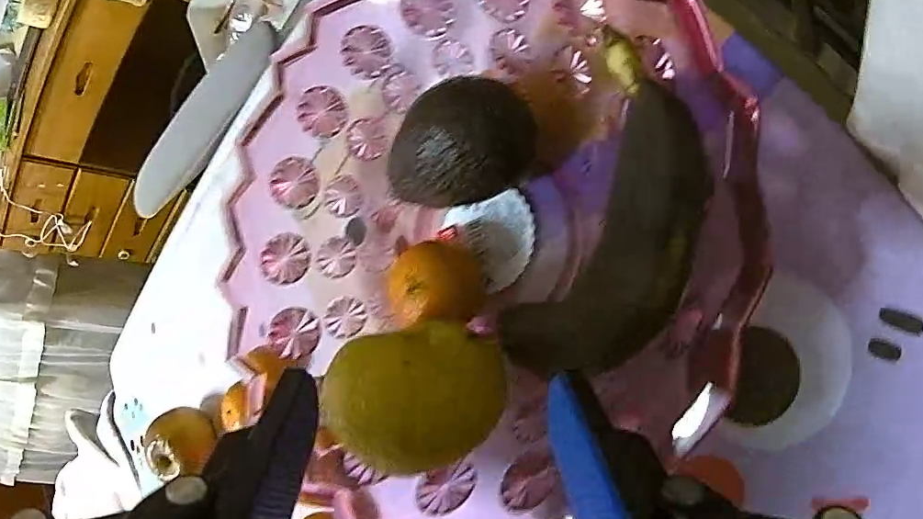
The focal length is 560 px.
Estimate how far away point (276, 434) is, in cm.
9.5
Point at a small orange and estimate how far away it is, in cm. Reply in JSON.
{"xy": [432, 280], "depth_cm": 24.6}
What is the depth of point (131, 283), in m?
1.55
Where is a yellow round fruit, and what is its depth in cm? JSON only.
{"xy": [417, 396], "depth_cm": 18.7}
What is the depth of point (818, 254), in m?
0.18
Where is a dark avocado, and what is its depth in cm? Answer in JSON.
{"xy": [467, 139], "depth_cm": 22.8}
